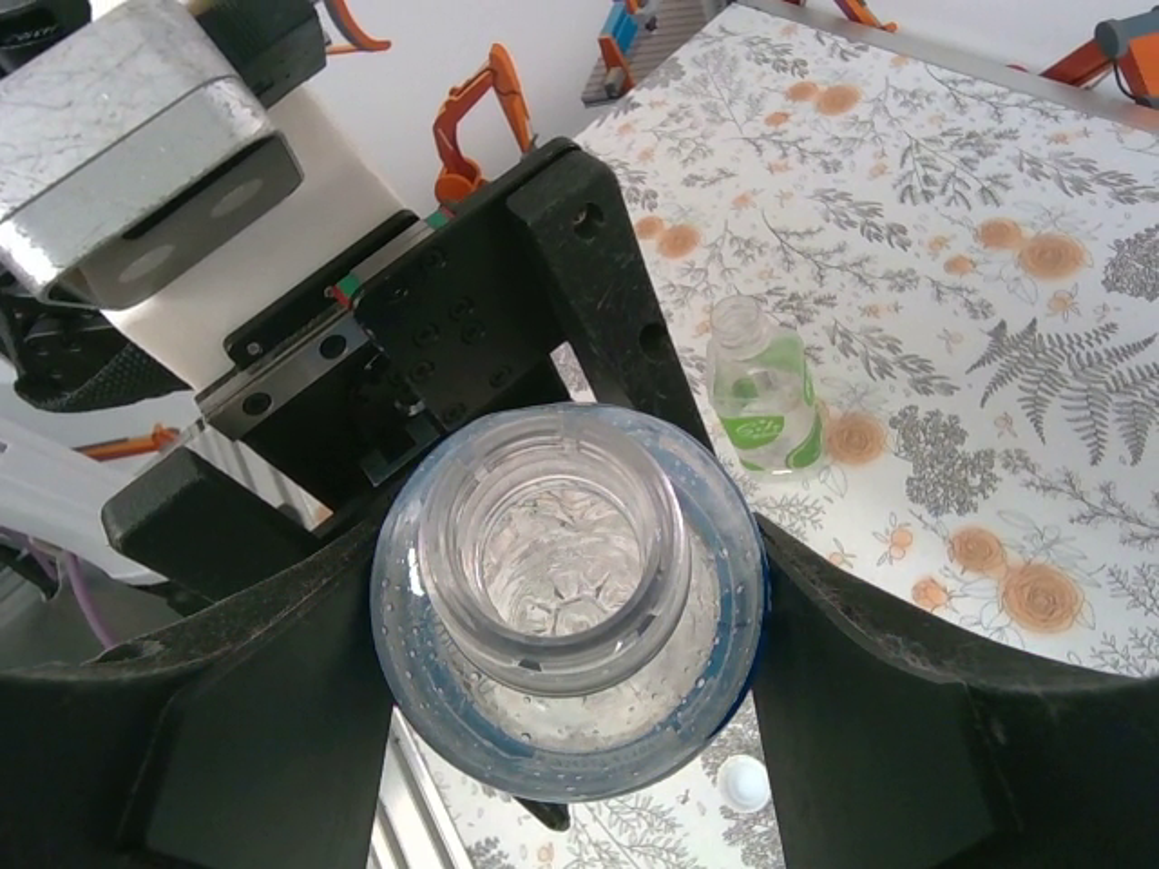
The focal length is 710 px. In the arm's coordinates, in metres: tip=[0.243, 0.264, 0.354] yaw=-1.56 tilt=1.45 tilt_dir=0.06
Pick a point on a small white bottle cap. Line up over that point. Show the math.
Small white bottle cap: pixel (743, 779)
Where the gripper would land: (574, 523)
Offset right in the picture: about -0.036 m (as if seen from straight overhead; perspective puts the point's pixel right of the landing spot)
Offset up in the picture: about -0.010 m
Picture right, in the arm's axes = (cos(yaw), sin(yaw)) = (cos(-1.56), sin(-1.56)) = (0.011, -1.000)
Picture up, in the arm's axes = (-sin(yaw), cos(yaw)) = (1.000, 0.011)
Move = offset right * picture right + offset up * picture up = -0.036 * (0.011, -1.000) + (-0.010) * (1.000, 0.011) = (-0.010, 0.036) m
New position = tip + move = (0.243, 0.264) + (-0.010, 0.036) = (0.233, 0.300) m
Distance to move = sqrt((-0.010)^2 + 0.036^2) = 0.037 m
Lined up already (within 0.02 m)? 0.037 >= 0.02, so no
